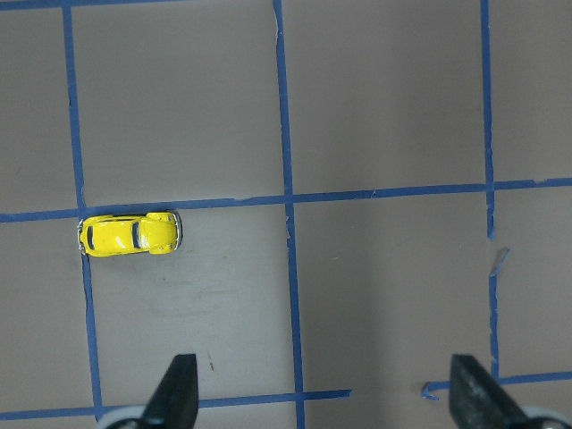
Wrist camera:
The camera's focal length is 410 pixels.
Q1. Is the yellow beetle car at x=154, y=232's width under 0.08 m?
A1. Yes.

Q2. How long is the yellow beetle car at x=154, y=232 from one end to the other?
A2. 11.3 cm.

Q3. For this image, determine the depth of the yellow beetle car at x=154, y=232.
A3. 46.0 cm.

